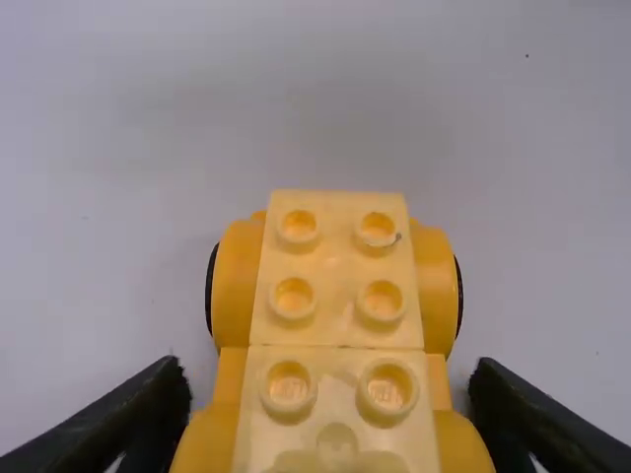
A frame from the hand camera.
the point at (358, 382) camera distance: 6 cm
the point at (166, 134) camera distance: 16 cm
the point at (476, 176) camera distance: 15 cm
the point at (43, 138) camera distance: 15 cm
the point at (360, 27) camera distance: 21 cm
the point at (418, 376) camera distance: 6 cm
